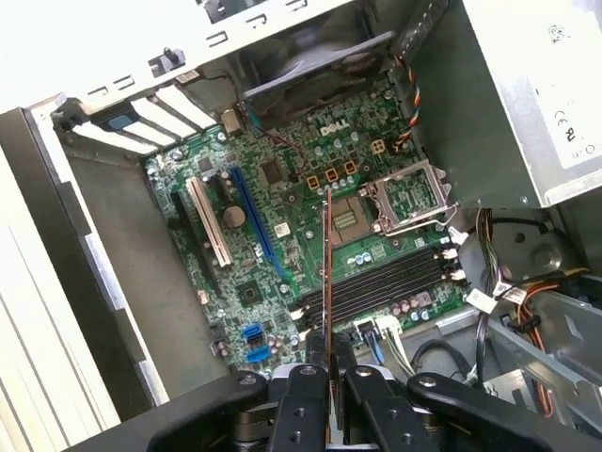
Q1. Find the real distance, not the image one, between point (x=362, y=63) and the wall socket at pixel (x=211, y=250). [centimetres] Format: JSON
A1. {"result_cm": null}

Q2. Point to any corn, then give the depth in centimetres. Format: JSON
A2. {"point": null, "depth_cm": null}

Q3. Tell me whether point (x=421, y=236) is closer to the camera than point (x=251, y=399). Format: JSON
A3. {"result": false}

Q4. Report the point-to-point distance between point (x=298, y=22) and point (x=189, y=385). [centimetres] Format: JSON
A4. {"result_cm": 26.0}

